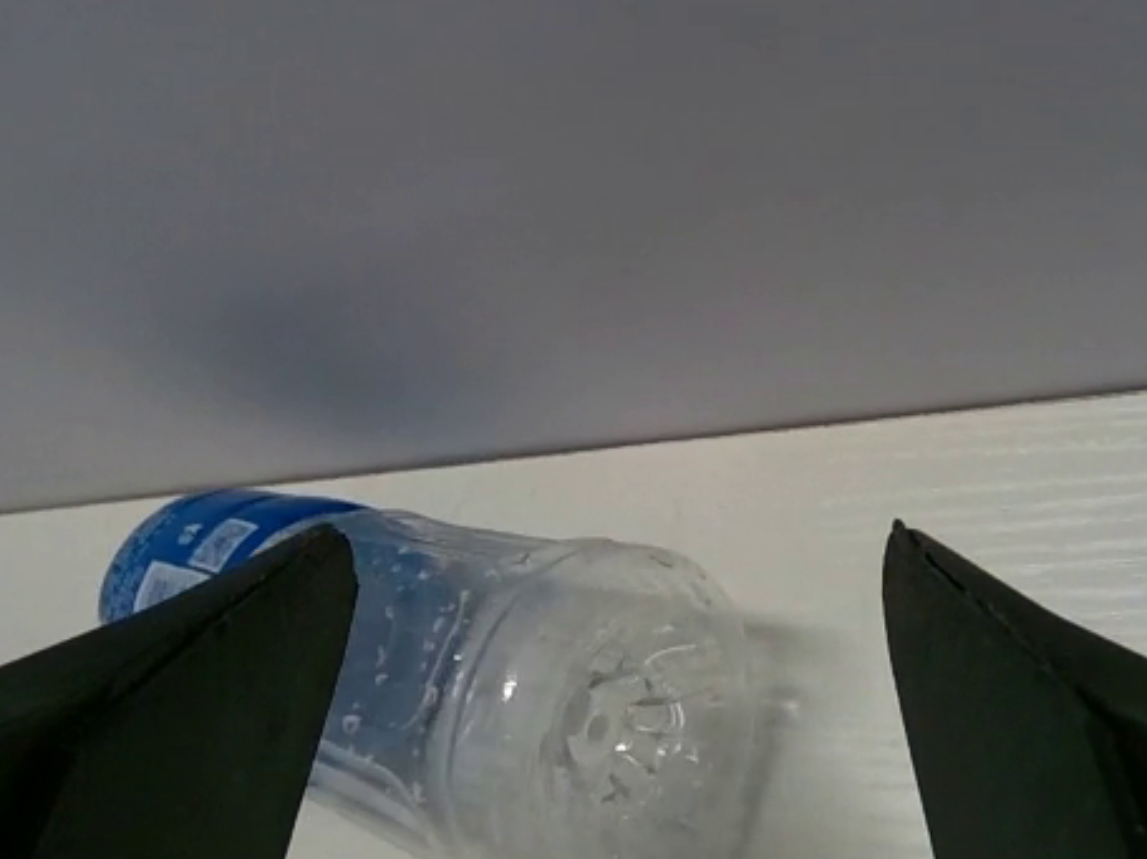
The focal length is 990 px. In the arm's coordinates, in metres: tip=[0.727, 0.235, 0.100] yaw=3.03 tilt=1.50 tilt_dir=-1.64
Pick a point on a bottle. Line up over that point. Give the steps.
Bottle: at (543, 711)
Where the gripper would land: (803, 685)
Error right in the image ≈ -0.062 m
Error up in the image ≈ 0.004 m
Image right, in the arm's axes = (cos(yaw), sin(yaw)) = (cos(3.03), sin(3.03)) = (-0.994, 0.111)
Image up, in the arm's axes = (-sin(yaw), cos(yaw)) = (-0.111, -0.994)
Move = error right * image right + error up * image up = -0.062 * (-0.994, 0.111) + 0.004 * (-0.111, -0.994) = (0.061, -0.011) m
Target = tip + move = (0.727, 0.235) + (0.061, -0.011) = (0.788, 0.224) m
Length of the move = sqrt(0.061^2 + (-0.011)^2) = 0.062 m
Lined up before the move (within 0.02 m)? 0.062 >= 0.02, so no
